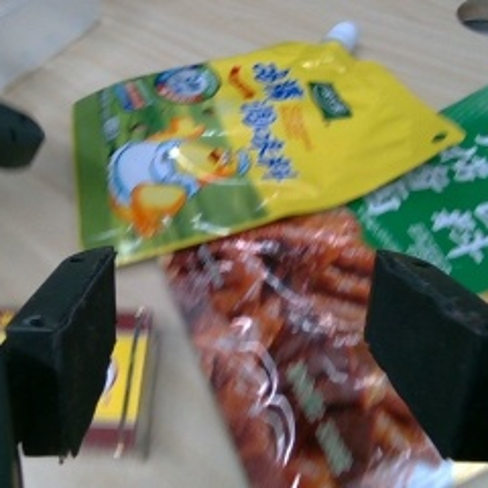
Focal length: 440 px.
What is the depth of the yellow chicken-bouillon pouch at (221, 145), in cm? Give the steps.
Real size ≈ 19.9 cm
Endpoints: (79, 185), (410, 93)
Size in the image = √((410 - 79)² + (185 - 93)²) = 344 px
Distance from the camera = focal length × real size / size in the image = 440 × 19.9 / 344 = 25.5 cm
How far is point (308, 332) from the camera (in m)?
0.194
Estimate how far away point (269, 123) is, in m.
0.254
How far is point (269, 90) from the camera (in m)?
0.268
